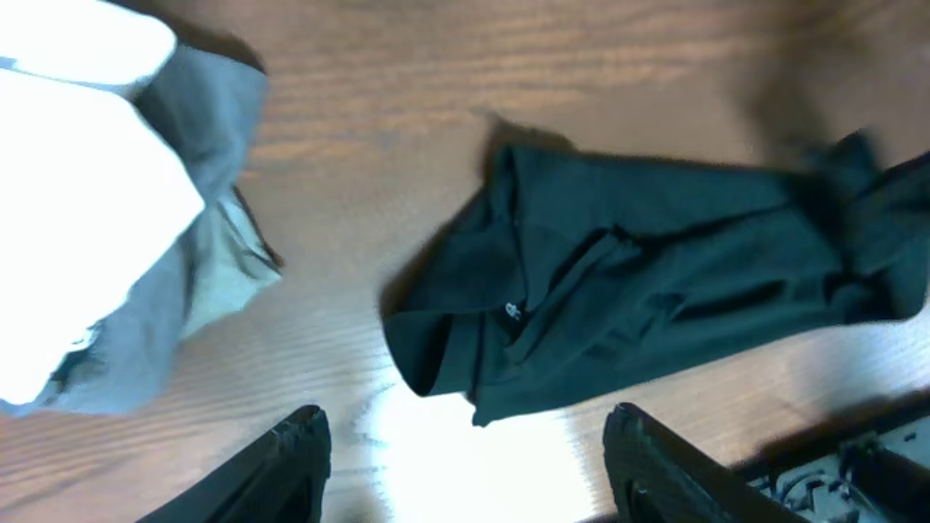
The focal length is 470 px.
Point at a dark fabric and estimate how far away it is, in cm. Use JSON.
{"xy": [621, 268], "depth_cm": 37.8}
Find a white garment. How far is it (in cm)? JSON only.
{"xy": [102, 204], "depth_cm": 22.4}
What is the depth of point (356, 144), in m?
0.361
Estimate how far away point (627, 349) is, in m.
0.396
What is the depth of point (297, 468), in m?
0.079
